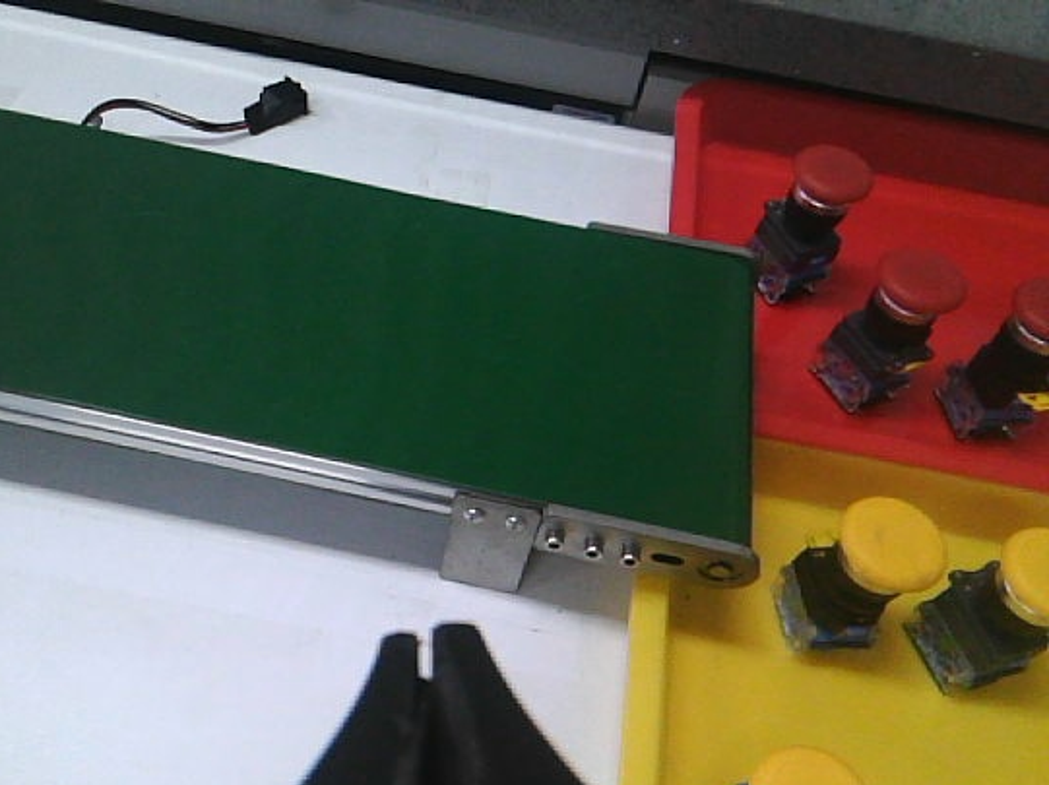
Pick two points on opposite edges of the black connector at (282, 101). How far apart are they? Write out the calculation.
True size ≈ 3.9 cm
Edge pixels: (244, 121), (303, 91)
Size in the image = sqrt((303 - 244)^2 + (121 - 91)^2) = 66 px
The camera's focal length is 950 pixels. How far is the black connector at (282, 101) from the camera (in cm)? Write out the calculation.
Distance from the camera = focal length * true size / size in the image = 950 * 3.9 / 66 = 56.1 cm
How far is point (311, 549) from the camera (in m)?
0.411
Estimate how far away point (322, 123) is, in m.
0.564
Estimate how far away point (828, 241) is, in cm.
47.7
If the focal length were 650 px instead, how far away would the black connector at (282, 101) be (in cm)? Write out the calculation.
Distance from the camera = focal length * true size / size in the image = 650 * 3.9 / 66 = 38.4 cm
